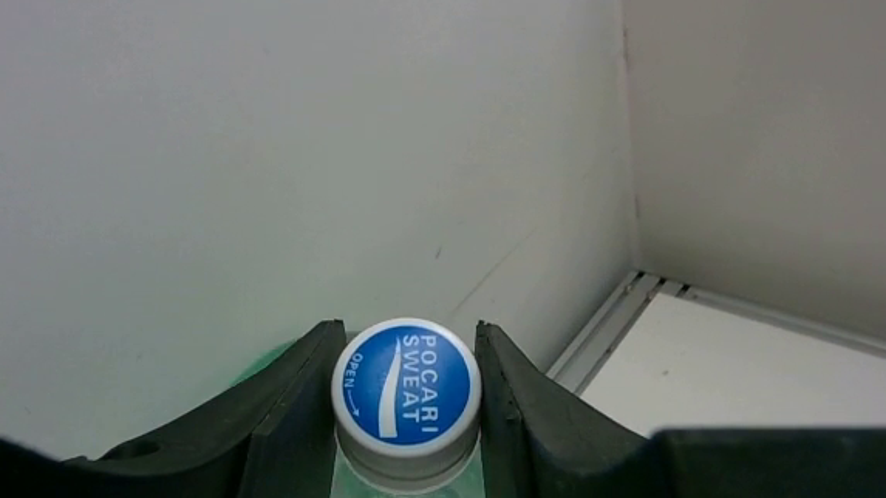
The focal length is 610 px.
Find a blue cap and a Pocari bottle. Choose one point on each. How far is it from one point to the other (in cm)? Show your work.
Blue cap: pixel (407, 382), depth ≈ 12.1 cm
Pocari bottle: pixel (429, 457), depth ≈ 11.4 cm
Gap in the image plane ≈ 1.3 cm
Depth gap = 12.1 - 11.4 = 0.7 cm
Distance = √(gap in the image plane² + depth gap²) = √(1.3² + 0.7²) = 1.5 cm
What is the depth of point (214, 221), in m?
0.361
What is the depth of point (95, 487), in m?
0.044
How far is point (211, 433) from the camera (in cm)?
8.1
